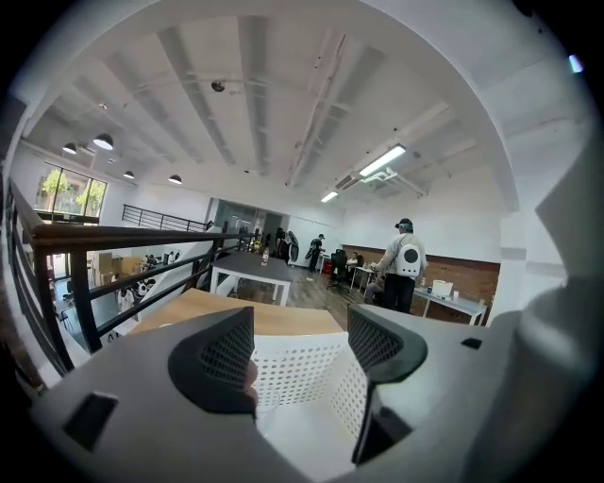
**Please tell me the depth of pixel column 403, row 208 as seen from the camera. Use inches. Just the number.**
130.7

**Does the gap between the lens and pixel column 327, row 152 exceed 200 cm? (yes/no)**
yes

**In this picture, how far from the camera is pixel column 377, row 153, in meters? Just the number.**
2.599

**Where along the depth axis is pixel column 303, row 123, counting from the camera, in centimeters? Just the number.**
262.7

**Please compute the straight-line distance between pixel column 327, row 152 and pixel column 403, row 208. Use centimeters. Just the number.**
252.4

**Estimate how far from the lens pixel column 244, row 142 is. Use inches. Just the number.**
149.4

